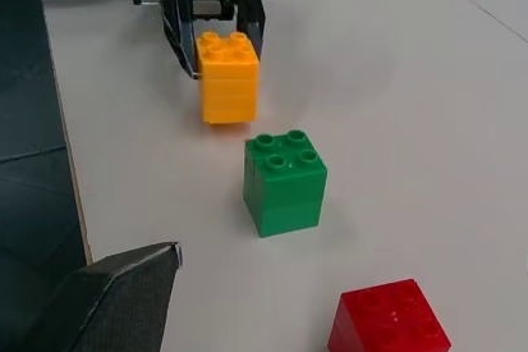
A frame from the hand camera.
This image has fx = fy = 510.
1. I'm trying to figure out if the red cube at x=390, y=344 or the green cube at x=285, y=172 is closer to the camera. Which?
red cube
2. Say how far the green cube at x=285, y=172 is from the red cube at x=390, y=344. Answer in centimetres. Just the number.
9.5
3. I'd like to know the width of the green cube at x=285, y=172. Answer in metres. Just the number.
0.040
